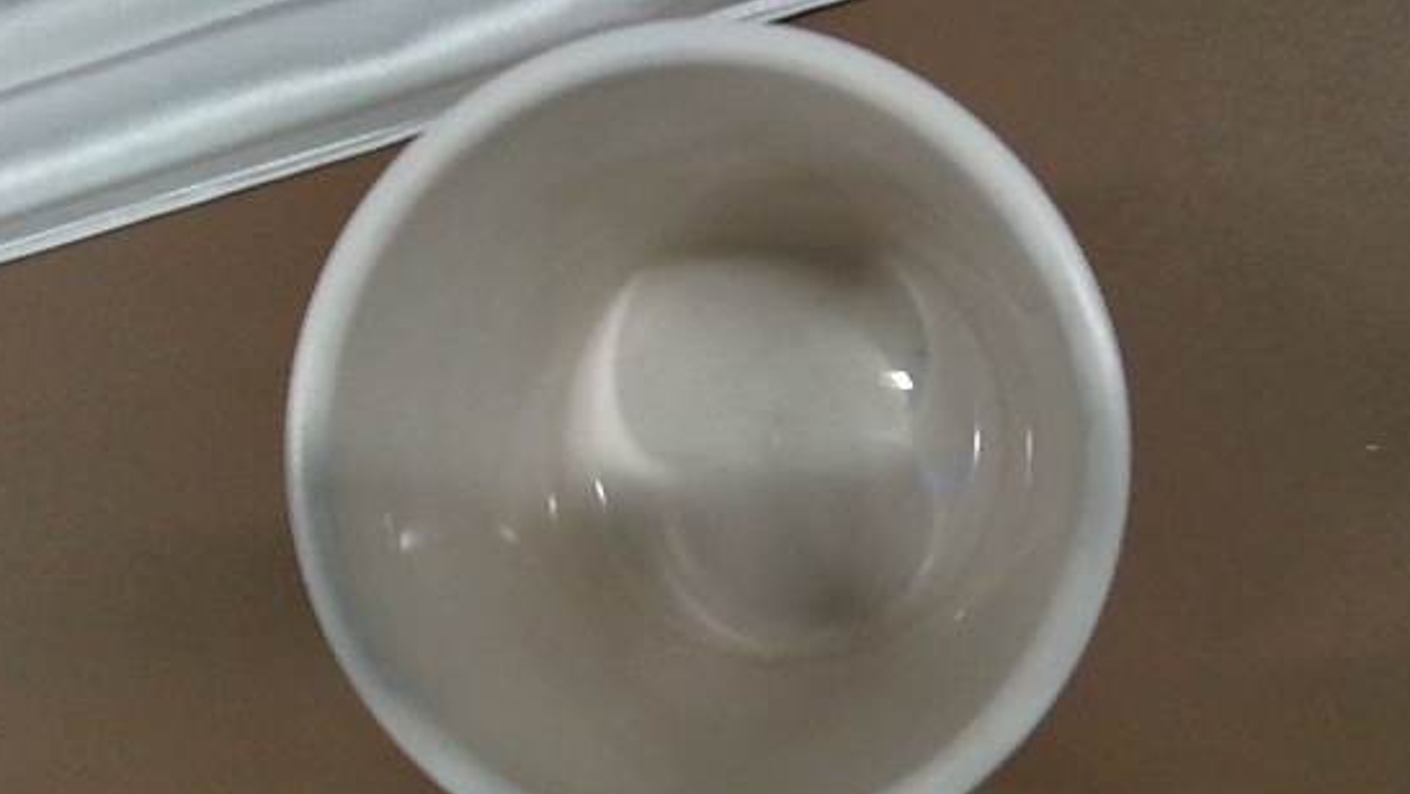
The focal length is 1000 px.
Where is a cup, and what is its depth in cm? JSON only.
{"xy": [707, 411], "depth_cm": 18.4}
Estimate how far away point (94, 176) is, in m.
0.236
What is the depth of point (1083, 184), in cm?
20.4
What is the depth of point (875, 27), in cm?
20.9
